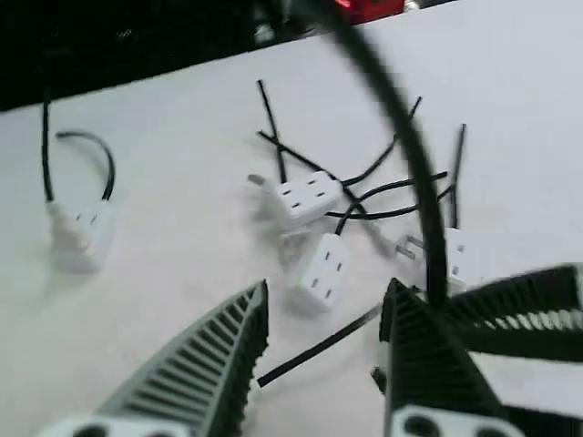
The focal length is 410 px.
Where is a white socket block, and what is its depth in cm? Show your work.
Pixel: (301, 200)
Endpoints: (271, 211), (341, 189)
Apparent size = √((341 − 271)² + (211 − 189)²) = 73 px
Real size ≈ 5.4 cm
Distance = focal length × real size / apparent size = 410 × 5.4 / 73 = 30.3 cm
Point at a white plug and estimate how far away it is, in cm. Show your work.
Pixel: (82, 231)
Endpoints: (80, 209), (83, 272)
Apparent size = √((83 − 80)² + (272 − 209)²) = 63 px
Real size ≈ 4.6 cm
Distance = focal length × real size / apparent size = 410 × 4.6 / 63 = 29.9 cm
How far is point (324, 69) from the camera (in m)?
0.444
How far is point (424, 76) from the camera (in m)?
0.433
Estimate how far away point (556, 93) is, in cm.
41.4
